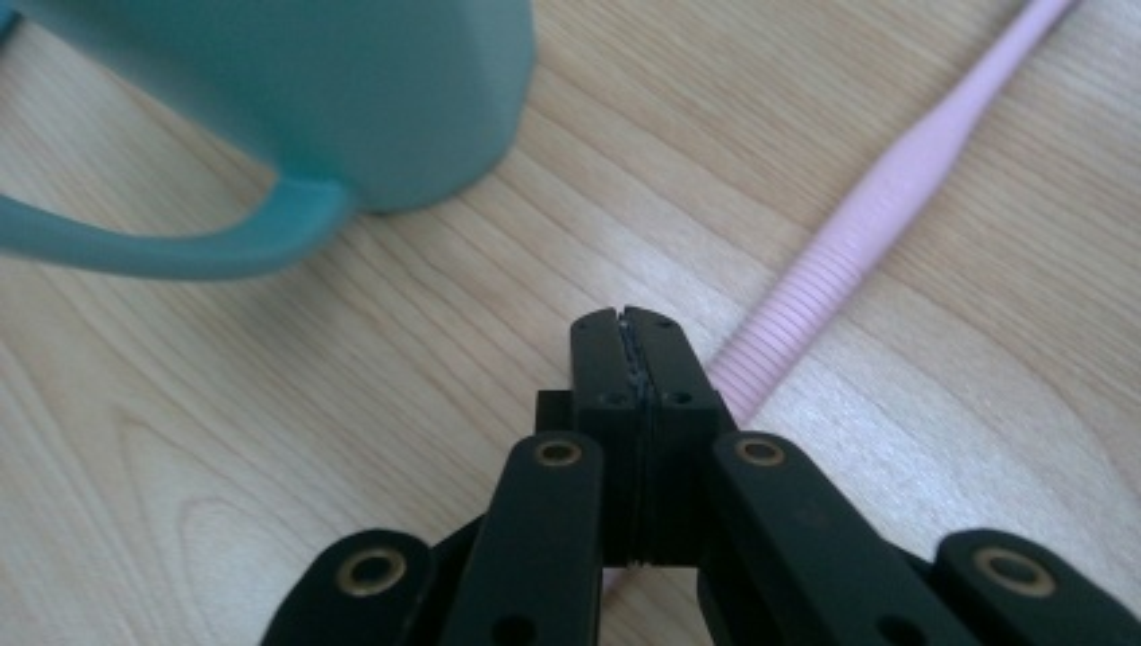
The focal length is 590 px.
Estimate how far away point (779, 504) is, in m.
0.06
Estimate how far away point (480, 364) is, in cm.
12.9
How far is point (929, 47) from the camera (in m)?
0.13
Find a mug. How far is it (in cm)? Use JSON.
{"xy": [361, 92], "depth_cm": 9.5}
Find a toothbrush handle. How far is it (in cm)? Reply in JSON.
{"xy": [897, 187], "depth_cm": 12.2}
